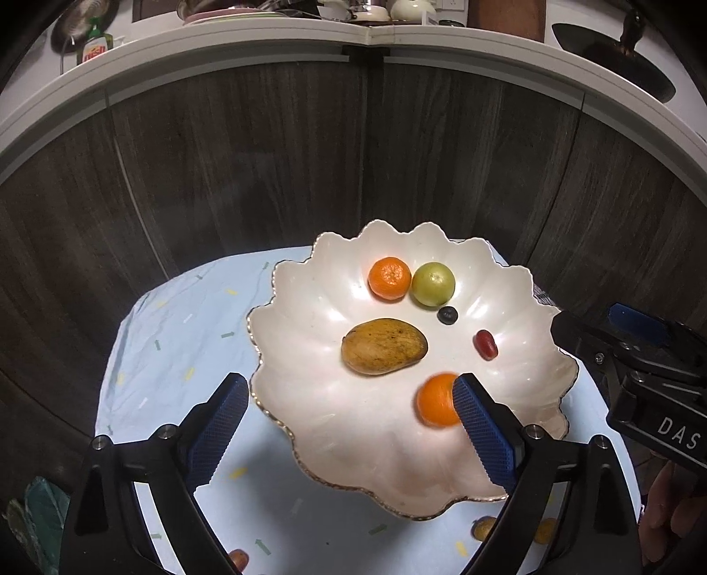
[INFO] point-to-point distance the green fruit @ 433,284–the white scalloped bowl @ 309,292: 12.6 cm
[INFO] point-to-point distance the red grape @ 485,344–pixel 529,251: 23.6 cm
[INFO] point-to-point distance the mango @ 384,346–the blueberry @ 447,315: 9.6 cm
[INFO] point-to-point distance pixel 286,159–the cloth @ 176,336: 33.2 cm
